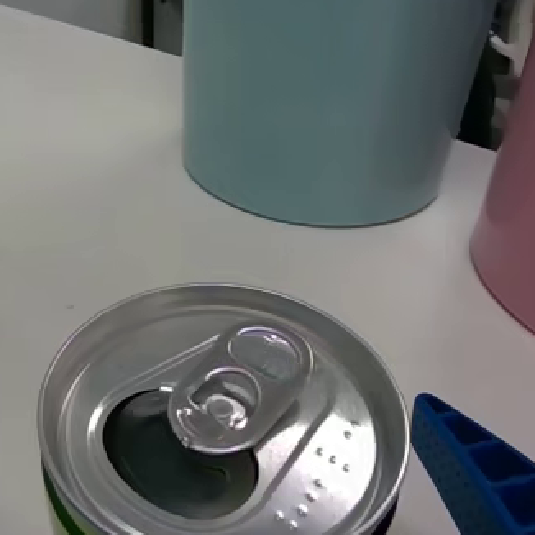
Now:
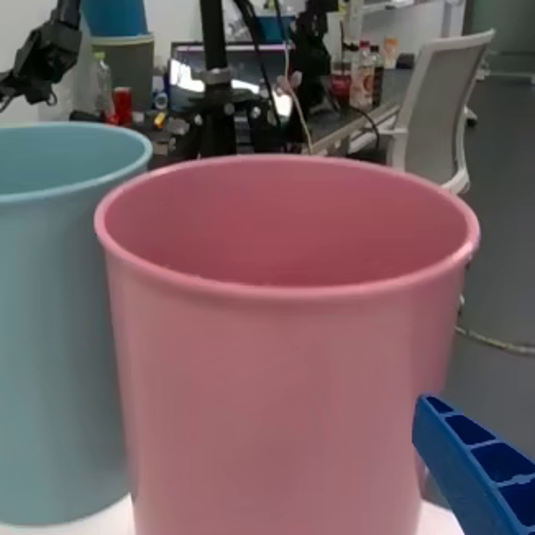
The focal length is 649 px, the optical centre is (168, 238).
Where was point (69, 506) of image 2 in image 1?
[372, 205]
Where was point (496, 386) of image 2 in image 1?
out of view
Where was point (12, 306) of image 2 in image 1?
out of view
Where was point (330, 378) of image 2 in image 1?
out of view
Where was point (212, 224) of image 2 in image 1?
out of view
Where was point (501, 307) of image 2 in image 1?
out of view
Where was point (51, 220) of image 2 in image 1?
out of view
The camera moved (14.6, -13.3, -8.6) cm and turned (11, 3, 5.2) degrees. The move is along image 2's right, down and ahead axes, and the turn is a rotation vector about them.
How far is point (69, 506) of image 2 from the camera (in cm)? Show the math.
In image 1: (372, 205)
Lens distortion: small
Corrected for the turn = (372, 205) rotated by (-11, -3, -5.2) degrees = (338, 313)
Disparity in x = 338 - 69 = 269 px
Pixels from centre = 338 - 168 = 170 px
Depth = (focal length * move right - pixels from centre * move ahead) / disparity = (649 * 14.6 - 170 * (-8.6)) / 269 = (9475.4 - (-1462)) / 269 = 10937.4 / 269 = 40.7 cm
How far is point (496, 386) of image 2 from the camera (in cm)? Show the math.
In image 1: out of view, so can't triangulate
Depth: about 189.4 cm
